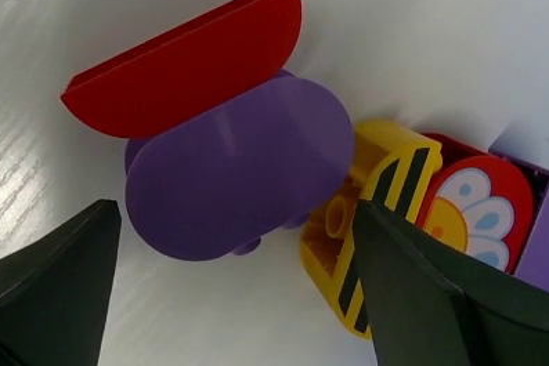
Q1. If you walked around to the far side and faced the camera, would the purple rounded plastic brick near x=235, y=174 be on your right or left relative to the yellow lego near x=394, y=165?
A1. Right

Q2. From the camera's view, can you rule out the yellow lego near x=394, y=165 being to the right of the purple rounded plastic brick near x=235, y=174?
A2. No

